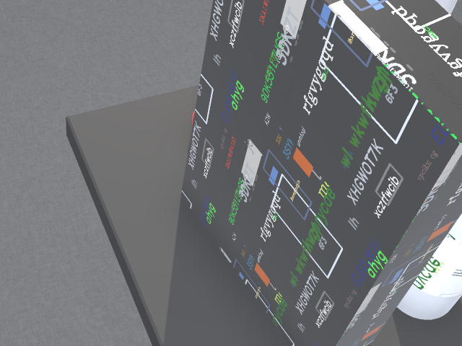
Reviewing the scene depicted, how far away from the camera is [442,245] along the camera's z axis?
0.561 meters

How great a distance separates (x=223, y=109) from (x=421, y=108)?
0.195m

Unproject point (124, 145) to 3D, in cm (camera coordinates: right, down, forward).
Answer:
(-9.2, -2.3, 69.7)

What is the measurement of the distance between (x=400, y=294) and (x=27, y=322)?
0.895m

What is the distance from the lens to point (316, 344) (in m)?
0.571

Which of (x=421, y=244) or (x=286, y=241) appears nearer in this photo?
(x=421, y=244)

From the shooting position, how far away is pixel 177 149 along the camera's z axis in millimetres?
703

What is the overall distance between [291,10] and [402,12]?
0.060m

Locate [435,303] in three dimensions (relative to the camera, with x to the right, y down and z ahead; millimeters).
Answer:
(157, 100, 616)

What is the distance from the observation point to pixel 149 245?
64.3 cm

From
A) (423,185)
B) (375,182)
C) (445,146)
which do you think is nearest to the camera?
(445,146)

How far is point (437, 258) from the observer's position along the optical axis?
0.573 m

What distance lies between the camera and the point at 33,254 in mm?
1375

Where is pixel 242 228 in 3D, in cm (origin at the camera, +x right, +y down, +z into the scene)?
(0.9, 4.1, 59.7)

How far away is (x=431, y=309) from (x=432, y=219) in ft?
0.685

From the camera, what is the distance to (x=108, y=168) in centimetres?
68.1

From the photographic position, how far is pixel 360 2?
1.338 ft

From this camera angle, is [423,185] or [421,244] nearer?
[423,185]

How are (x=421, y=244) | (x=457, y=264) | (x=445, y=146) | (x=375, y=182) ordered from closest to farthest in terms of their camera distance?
(x=445, y=146), (x=375, y=182), (x=421, y=244), (x=457, y=264)

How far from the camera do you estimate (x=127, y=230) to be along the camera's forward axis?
0.648m

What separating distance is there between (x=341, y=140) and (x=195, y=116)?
6.70 inches

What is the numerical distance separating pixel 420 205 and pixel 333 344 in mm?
177
